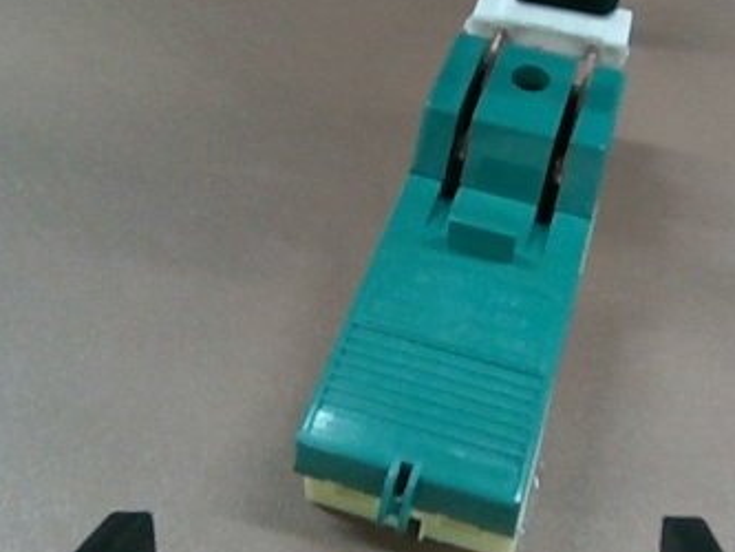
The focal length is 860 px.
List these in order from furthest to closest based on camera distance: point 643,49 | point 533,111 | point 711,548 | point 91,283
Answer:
point 643,49 > point 91,283 > point 533,111 > point 711,548

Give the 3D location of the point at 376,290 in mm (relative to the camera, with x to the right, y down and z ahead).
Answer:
(2, 3, 175)

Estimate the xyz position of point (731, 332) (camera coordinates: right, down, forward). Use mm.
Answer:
(89, 14, 202)

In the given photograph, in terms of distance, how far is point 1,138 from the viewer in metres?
0.244

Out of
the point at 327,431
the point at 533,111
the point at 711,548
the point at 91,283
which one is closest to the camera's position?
the point at 711,548

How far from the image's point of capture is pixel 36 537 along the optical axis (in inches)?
7.02

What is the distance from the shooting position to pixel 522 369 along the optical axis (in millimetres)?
164

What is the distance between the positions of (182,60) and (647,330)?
158mm

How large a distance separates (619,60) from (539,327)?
0.072 m

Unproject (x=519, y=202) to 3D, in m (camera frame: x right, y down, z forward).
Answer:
(0.034, -0.016, 0.186)

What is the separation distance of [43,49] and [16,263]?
81 mm

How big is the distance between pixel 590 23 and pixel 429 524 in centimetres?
12.0

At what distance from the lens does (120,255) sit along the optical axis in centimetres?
21.9

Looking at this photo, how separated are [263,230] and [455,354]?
76 mm

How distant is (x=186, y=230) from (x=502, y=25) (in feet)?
0.310

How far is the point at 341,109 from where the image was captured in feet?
0.818

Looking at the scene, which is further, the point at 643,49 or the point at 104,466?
the point at 643,49

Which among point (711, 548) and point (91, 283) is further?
point (91, 283)

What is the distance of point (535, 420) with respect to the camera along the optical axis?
0.158 m

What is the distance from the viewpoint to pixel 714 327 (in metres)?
0.203

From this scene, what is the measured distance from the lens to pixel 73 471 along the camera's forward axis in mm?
186

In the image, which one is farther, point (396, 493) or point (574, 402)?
point (574, 402)

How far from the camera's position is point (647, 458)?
0.184m
